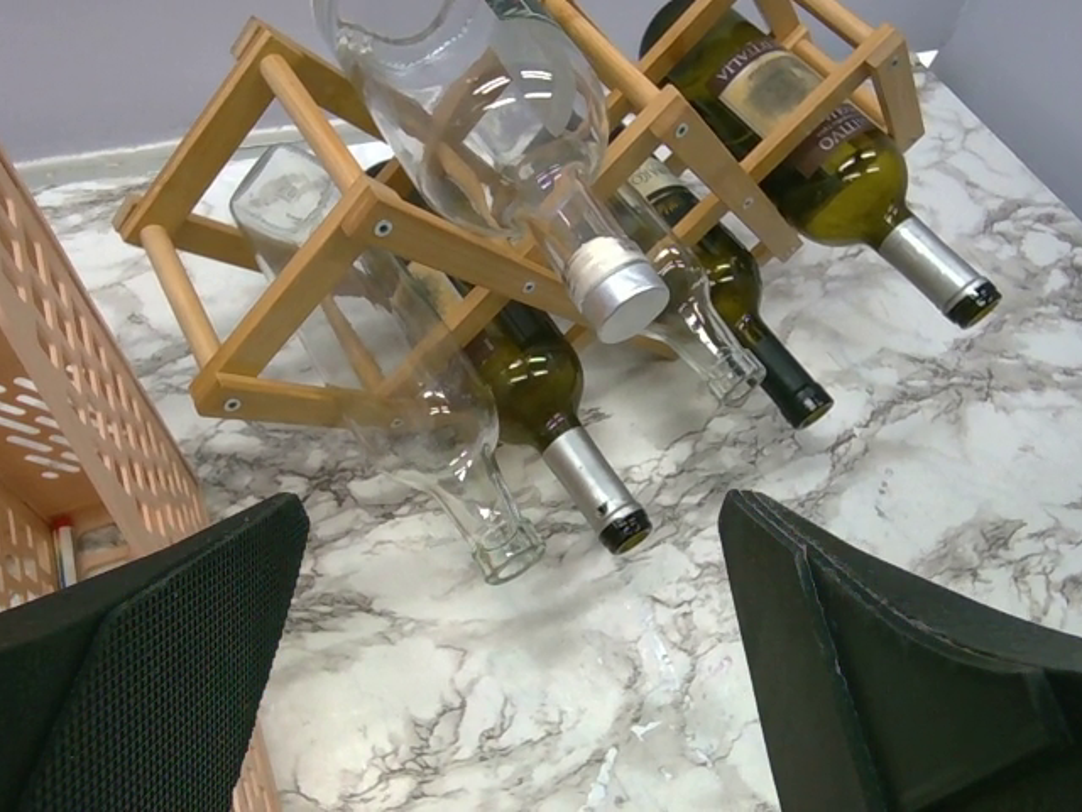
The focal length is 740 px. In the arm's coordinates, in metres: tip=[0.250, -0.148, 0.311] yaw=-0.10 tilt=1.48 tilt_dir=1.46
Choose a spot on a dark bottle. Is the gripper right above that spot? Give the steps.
Dark bottle: pixel (837, 186)
Spot straight below the gripper: (458, 762)
Gap right in the image: about 0.199 m
Gap up in the image: about 0.289 m
Image right, in the arm's axes = (cos(yaw), sin(yaw)) = (cos(-0.10), sin(-0.10)) = (0.995, -0.100)
Image up, in the arm's axes = (-sin(yaw), cos(yaw)) = (0.100, 0.995)
Move = gap right * image right + gap up * image up = 0.199 * (0.995, -0.100) + 0.289 * (0.100, 0.995) = (0.227, 0.268) m
New position = tip + move = (0.250, -0.148) + (0.227, 0.268) = (0.477, 0.120) m
Length of the move = sqrt(0.227^2 + 0.268^2) = 0.351 m
Lined up (within 0.02 m)? 0.351 >= 0.02, so no
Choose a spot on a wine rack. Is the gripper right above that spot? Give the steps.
Wine rack: pixel (279, 75)
Spot straight below the gripper: (458, 762)
Gap right in the image: about -0.103 m
Gap up in the image: about 0.237 m
Image right, in the arm's axes = (cos(yaw), sin(yaw)) = (cos(-0.10), sin(-0.10)) = (0.995, -0.100)
Image up, in the arm's axes = (-sin(yaw), cos(yaw)) = (0.100, 0.995)
Move = gap right * image right + gap up * image up = -0.103 * (0.995, -0.100) + 0.237 * (0.100, 0.995) = (-0.079, 0.246) m
New position = tip + move = (0.250, -0.148) + (-0.079, 0.246) = (0.171, 0.098) m
Length of the move = sqrt((-0.079)^2 + 0.246^2) = 0.258 m
Lined up (within 0.02 m)? 0.258 >= 0.02, so no
